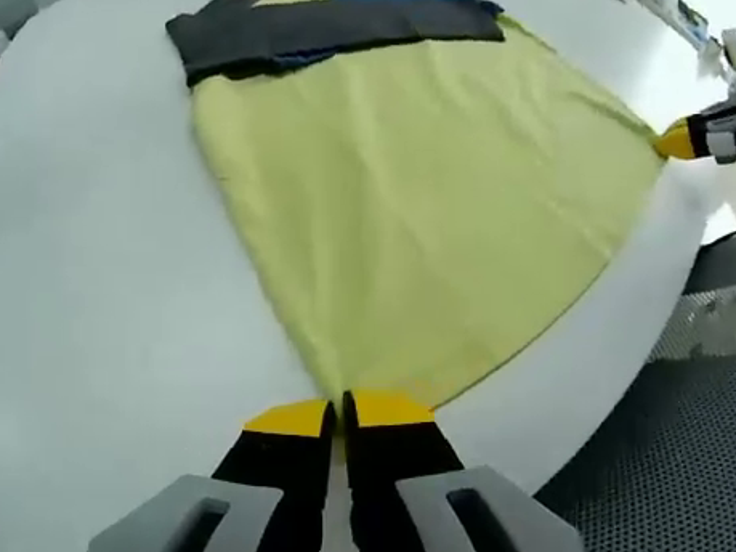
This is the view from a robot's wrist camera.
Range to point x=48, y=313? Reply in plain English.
Point x=48, y=313 has a depth from the camera of 12.5cm.
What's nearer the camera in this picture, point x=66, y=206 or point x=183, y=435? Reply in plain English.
Of point x=66, y=206 and point x=183, y=435, nearest the camera position is point x=183, y=435.
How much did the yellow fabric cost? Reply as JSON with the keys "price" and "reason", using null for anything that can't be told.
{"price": null, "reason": "The photo doesn't show what the fabric cost."}
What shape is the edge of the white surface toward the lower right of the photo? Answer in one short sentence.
The edge is curved, like part of a circle.
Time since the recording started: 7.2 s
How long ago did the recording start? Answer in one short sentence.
The recording started 7.2 s ago.
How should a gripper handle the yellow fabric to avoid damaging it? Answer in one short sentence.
Pinch it gently by its edges or corners and move slowly so it doesn't stretch or tear.
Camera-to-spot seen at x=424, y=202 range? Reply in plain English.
The z-distance from the camera to the spot seen at x=424, y=202 is 16.9cm.
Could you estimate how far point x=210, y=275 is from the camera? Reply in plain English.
The camera sees point x=210, y=275 at a depth of 14.5cm.
